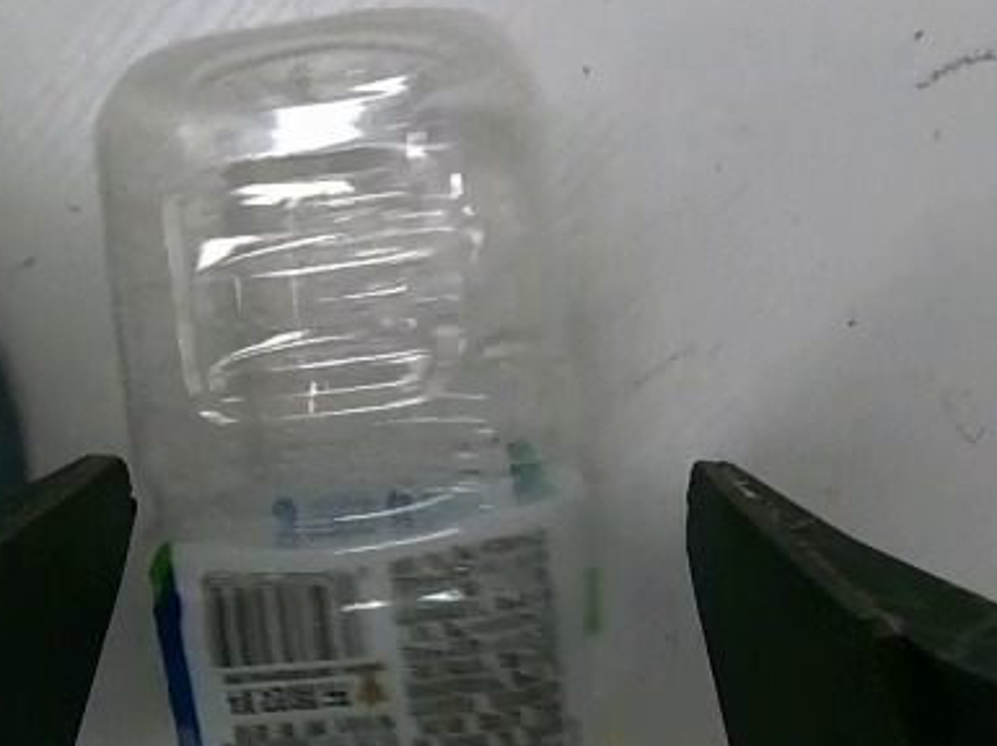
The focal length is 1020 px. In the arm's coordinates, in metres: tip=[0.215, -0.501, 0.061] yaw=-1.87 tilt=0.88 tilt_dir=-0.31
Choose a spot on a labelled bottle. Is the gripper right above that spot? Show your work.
Labelled bottle: pixel (340, 301)
Going straight down, the gripper lands at: (402, 484)
Gap right in the picture ≈ -0.008 m
Gap up in the picture ≈ 0.026 m
Picture right, in the arm's axes = (cos(yaw), sin(yaw)) = (cos(-1.87), sin(-1.87)) = (-0.295, -0.956)
Picture up, in the arm's axes = (-sin(yaw), cos(yaw)) = (0.956, -0.295)
Move = gap right × picture right + gap up × picture up = -0.008 × (-0.295, -0.956) + 0.026 × (0.956, -0.295) = (0.027, 0.000) m
Goal = tip + move = (0.215, -0.501) + (0.027, 0.000) = (0.242, -0.501) m
Length of the move = √(0.027² + 0.000²) = 0.027 m
Lined up (within 0.02 m)? 0.027 ≥ 0.02, so no
